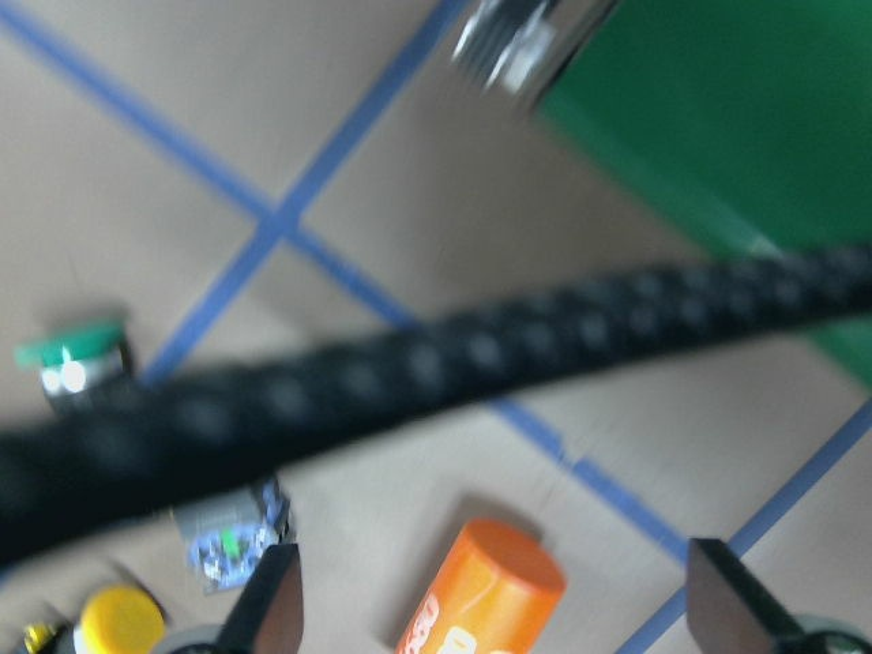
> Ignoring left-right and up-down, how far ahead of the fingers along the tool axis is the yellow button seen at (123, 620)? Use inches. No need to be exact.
4
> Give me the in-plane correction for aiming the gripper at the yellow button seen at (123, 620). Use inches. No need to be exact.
left by 6, then down by 3
